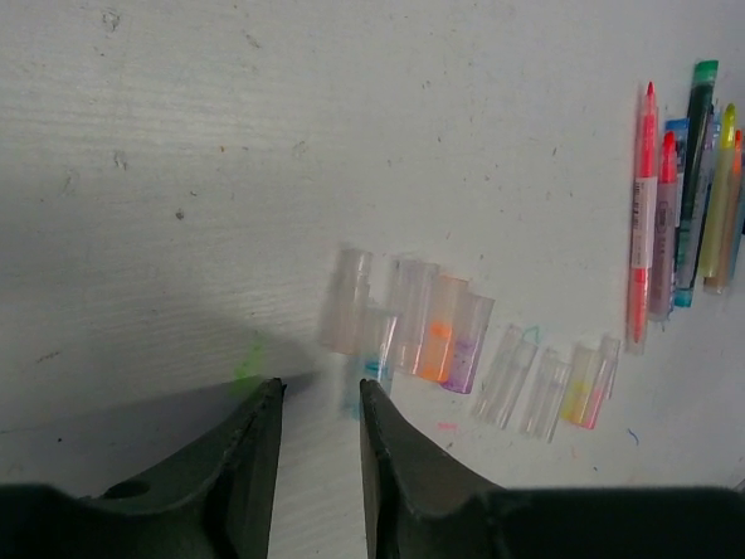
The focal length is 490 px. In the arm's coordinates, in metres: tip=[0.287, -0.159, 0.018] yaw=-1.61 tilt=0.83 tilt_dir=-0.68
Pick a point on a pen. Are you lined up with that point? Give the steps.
Pen: at (646, 185)
Spot straight below the gripper: (305, 376)
Offset right in the image ≈ 0.197 m
Offset up in the image ≈ 0.064 m
Image right, in the arm's axes = (cos(yaw), sin(yaw)) = (cos(-1.61), sin(-1.61)) = (-0.039, -0.999)
Image up, in the arm's axes = (-sin(yaw), cos(yaw)) = (0.999, -0.039)
Move = offset right · image right + offset up · image up = 0.197 · (-0.039, -0.999) + 0.064 · (0.999, -0.039) = (0.056, -0.199) m
Goal = tip + move = (0.287, -0.159) + (0.056, -0.199) = (0.343, -0.358) m
Distance to move = √(0.056² + (-0.199)²) = 0.207 m
Lined up (within 0.02 m)? 0.207 ≥ 0.02, so no
